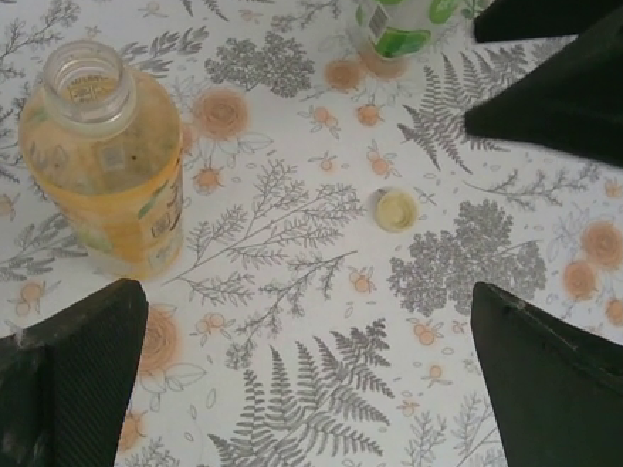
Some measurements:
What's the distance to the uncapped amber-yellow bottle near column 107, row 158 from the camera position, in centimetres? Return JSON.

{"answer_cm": 20.2}

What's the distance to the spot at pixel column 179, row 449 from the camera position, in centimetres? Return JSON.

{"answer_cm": 34.6}

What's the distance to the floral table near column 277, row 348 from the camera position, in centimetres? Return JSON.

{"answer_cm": 37.7}

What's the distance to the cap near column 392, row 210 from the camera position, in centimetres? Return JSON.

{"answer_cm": 42.3}

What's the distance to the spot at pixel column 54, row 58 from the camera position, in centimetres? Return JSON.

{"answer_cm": 17.9}

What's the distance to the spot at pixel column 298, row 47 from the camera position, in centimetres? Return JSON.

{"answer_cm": 44.7}

